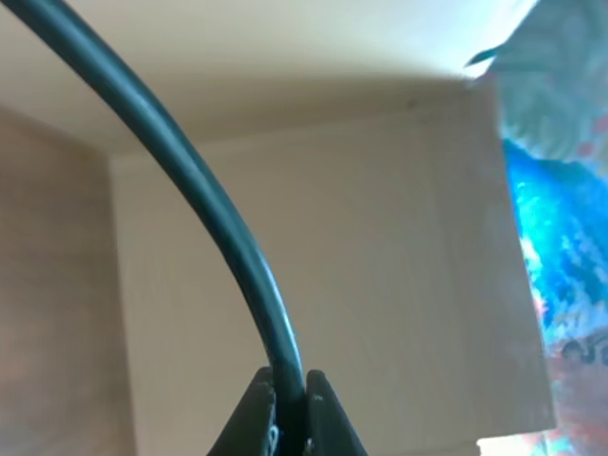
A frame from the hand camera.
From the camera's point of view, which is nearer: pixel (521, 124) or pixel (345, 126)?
pixel (345, 126)
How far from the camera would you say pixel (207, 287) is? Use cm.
88.0
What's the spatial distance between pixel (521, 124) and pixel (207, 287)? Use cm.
190.6
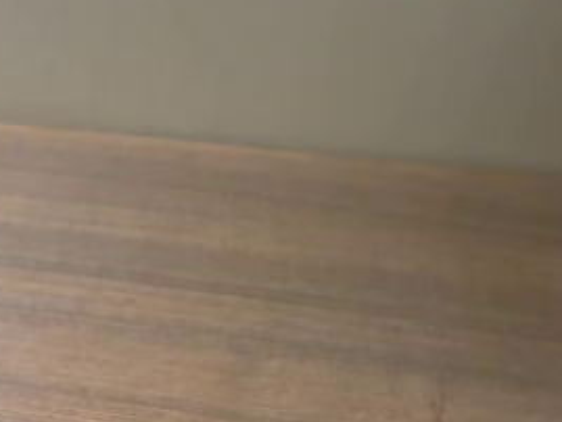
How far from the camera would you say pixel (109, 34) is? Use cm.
60.0
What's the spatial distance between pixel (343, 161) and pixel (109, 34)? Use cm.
24.1
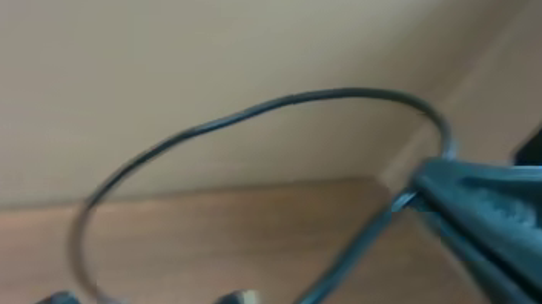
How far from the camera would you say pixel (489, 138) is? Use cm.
89.6
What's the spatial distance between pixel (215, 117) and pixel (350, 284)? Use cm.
32.4
